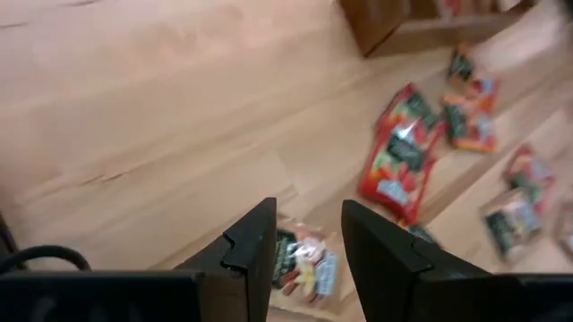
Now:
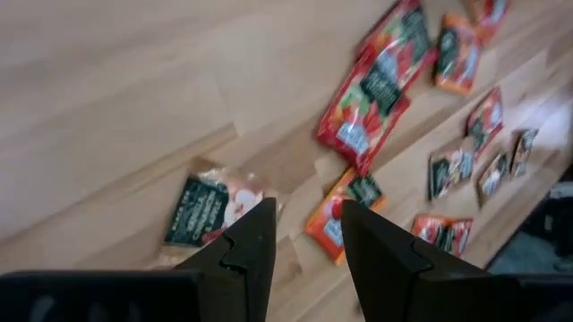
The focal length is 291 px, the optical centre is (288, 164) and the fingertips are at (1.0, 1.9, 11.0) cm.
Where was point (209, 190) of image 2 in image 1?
[282, 236]
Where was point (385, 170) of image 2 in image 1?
[436, 223]
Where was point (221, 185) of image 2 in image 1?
[290, 232]
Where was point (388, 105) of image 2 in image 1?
[416, 164]
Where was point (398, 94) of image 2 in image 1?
[423, 155]
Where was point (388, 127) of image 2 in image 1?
[423, 182]
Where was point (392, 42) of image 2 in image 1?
[403, 119]
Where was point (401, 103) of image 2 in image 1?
[429, 162]
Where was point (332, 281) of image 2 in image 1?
out of view
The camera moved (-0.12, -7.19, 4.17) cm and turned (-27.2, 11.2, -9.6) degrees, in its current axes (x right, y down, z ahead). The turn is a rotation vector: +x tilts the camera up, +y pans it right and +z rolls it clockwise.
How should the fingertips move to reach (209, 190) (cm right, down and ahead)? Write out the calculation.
Same point in image 1: (282, 236)
Lens distortion: small
With the camera's turn undone = (282, 236) rotated by (27.2, -11.2, 9.6) degrees = (223, 88)
Shift in y = 88 − 190 = -102 px
Pixels from centre = 88 − 164 = -76 px
Depth = (focal length × move down − pixels from centre × move ahead) / shift = (291 × (-7.19) − (-76) × 4.17) / (-102) = (-2092.29 − (-316.92)) / (-102) = -1775.37 / (-102) = 17.4 cm
Right of the camera = (x − centre x) × depth / focal length = (209 − 288) × 17.4 / 291 = -4.7 cm
Down from the camera = (y − centre y) × depth / focal length = (190 − 164) × 17.4 / 291 = 1.6 cm
From the fingertips = (right, down, depth) − fingertips = (-4.7, 1.6, 17.4) − (1.0, 1.9, 11.0) = (-5.7, -0.3, 6.4) cm
If I closed now, would that point be between the fingertips? no
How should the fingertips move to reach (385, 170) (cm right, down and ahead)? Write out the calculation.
Same point in image 1: (436, 223)
Lens distortion: small
With the camera's turn undone = (436, 223) rotated by (27.2, -11.2, 9.6) degrees = (370, 101)
Shift in y = 101 − 170 = -69 px
Pixels from centre = 101 − 164 = -63 px
Depth = (focal length × move down − pixels from centre × move ahead) / shift = (291 × (-7.19) − (-63) × 4.17) / (-69) = (-2092.29 − (-262.71)) / (-69) = -1829.58 / (-69) = 26.5 cm
Right of the camera = (x − centre x) × depth / focal length = (385 − 288) × 26.5 / 291 = 8.8 cm
Down from the camera = (y − centre y) × depth / focal length = (170 − 164) × 26.5 / 291 = 0.5 cm
From the fingertips = (right, down, depth) − fingertips = (8.8, 0.5, 26.5) − (1.0, 1.9, 11.0) = (7.8, -1.4, 15.5) cm
If I closed now, would that point be between the fingertips? no
